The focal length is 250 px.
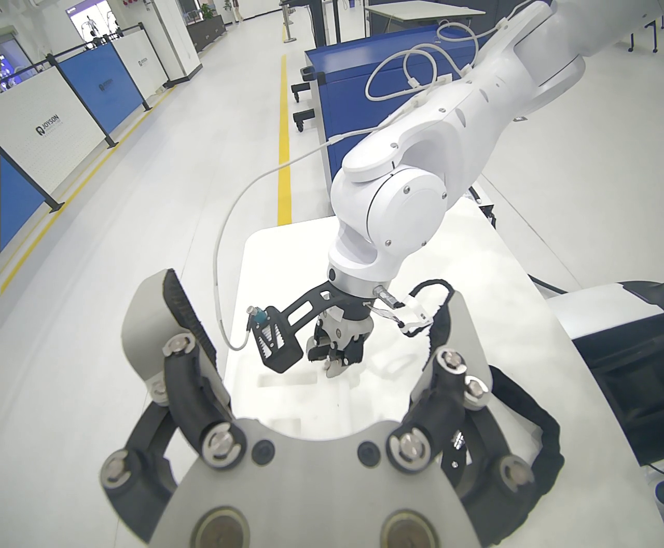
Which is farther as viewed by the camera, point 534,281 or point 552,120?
point 552,120

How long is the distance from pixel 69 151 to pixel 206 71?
3709 mm

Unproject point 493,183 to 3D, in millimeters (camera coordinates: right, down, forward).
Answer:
(1109, -596, 1523)

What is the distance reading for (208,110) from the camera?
3.269m

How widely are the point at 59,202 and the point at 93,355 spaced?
2.342 meters

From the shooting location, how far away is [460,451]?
1.004 feet

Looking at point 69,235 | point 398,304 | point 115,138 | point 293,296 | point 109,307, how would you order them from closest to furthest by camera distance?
point 398,304
point 293,296
point 109,307
point 69,235
point 115,138

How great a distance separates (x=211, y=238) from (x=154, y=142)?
2305 mm

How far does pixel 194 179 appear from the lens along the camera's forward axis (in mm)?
2197

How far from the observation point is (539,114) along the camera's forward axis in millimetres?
1911

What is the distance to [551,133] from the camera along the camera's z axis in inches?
68.52

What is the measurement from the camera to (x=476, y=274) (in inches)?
19.14

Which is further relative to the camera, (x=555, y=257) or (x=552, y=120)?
(x=552, y=120)

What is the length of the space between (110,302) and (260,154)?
5.484 feet

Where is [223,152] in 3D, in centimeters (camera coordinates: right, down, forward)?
(-92.2, -123.1, 240.1)

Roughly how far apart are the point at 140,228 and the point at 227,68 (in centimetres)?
464.5

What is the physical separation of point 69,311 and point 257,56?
5.707 metres

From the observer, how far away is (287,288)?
0.547 m

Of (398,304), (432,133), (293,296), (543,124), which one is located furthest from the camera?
(543,124)

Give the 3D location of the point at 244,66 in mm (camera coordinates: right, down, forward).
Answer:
(-1386, -3992, 4480)

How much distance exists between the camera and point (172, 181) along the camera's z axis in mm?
2251

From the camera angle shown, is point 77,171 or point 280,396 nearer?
point 280,396

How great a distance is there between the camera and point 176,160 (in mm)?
2513
